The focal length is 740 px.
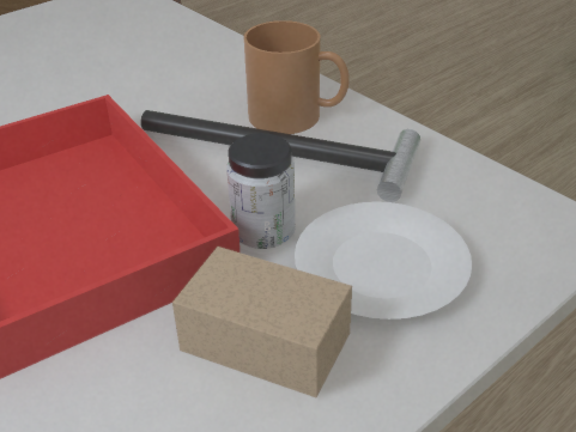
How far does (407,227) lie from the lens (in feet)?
2.44

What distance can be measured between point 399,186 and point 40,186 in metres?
0.39

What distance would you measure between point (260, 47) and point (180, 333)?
429 mm

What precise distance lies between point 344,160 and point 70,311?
0.35 m

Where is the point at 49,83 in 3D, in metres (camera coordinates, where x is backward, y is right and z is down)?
(-1.013, -0.322, -0.180)

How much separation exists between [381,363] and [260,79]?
39.1 centimetres

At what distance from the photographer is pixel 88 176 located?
2.734 feet

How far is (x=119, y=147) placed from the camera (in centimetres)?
87.9

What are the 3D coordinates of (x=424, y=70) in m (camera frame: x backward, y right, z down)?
(-2.336, 0.434, -0.464)

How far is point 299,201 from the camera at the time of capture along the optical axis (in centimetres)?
79.5

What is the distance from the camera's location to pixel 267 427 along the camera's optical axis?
57.0cm

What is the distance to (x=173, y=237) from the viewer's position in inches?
29.40

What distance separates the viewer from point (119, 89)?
1.00 m

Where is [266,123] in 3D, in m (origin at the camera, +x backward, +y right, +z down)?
(-0.898, -0.026, -0.112)

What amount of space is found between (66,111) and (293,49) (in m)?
0.28

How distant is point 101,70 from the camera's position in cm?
104.2

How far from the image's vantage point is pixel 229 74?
1.03 m
